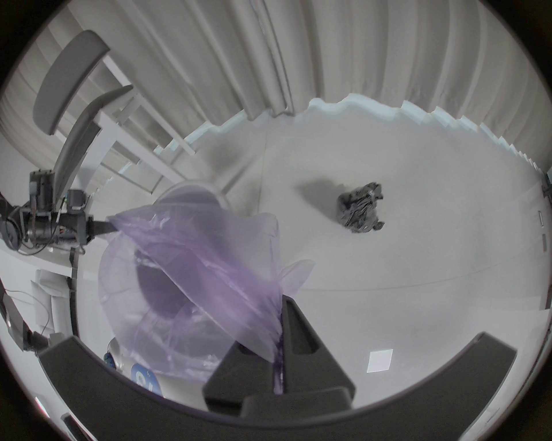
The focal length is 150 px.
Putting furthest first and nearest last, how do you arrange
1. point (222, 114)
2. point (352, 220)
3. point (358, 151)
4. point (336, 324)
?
point (222, 114) → point (358, 151) → point (336, 324) → point (352, 220)

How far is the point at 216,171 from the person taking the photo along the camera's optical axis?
0.557 meters

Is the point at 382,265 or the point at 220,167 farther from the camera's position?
the point at 220,167

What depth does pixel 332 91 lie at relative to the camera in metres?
0.452

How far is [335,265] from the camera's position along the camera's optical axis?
34.2cm

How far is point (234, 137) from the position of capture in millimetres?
608

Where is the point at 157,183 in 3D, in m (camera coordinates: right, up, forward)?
(-0.654, 0.207, 0.673)

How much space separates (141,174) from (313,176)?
44.28 inches

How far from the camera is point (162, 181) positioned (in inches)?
26.04

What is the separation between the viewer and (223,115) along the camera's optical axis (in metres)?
0.608

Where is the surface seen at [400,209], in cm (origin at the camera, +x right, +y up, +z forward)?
(34.5, 3.1, 33.5)

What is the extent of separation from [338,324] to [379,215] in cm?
29.6

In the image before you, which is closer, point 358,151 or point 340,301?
point 340,301

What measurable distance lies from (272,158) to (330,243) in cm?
34.8

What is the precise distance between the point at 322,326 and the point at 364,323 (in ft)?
0.341

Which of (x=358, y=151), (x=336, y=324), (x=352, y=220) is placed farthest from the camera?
(x=358, y=151)

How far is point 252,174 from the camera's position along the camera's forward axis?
501 mm

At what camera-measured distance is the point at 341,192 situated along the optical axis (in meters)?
0.399

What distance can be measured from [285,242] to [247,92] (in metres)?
0.603

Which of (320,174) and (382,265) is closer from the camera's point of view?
(382,265)

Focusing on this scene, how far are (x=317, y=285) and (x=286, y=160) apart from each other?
398 mm

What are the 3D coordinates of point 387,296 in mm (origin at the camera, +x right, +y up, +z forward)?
(269, -184, 282)

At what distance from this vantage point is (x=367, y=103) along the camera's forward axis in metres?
0.491
